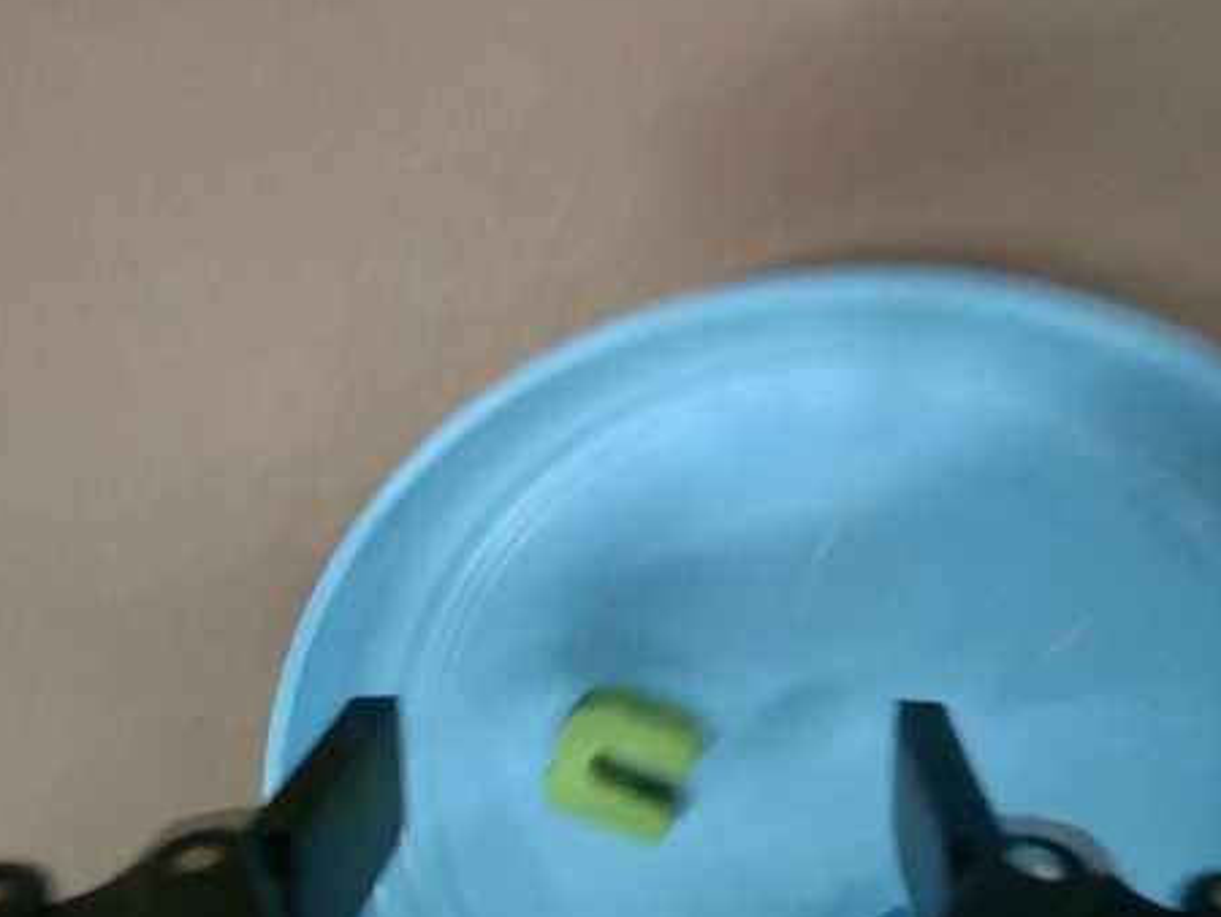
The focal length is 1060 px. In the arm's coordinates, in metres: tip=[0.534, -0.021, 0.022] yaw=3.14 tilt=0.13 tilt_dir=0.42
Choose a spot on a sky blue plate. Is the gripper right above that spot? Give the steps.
Sky blue plate: at (801, 503)
Going straight down, the gripper lands at: (663, 727)
Offset right in the image ≈ 0.023 m
Offset up in the image ≈ 0.038 m
Image right, in the arm's axes = (cos(yaw), sin(yaw)) = (cos(3.14), sin(3.14)) = (-1.000, 0.002)
Image up, in the arm's axes = (-sin(yaw), cos(yaw)) = (-0.002, -1.000)
Move = offset right × image right + offset up × image up = 0.023 × (-1.000, 0.002) + 0.038 × (-0.002, -1.000) = (-0.023, -0.038) m
Goal = tip + move = (0.534, -0.021) + (-0.023, -0.038) = (0.511, -0.059) m
Length of the move = √((-0.023)² + (-0.038)²) = 0.044 m
Lined up (within 0.02 m)? 0.044 ≥ 0.02, so no
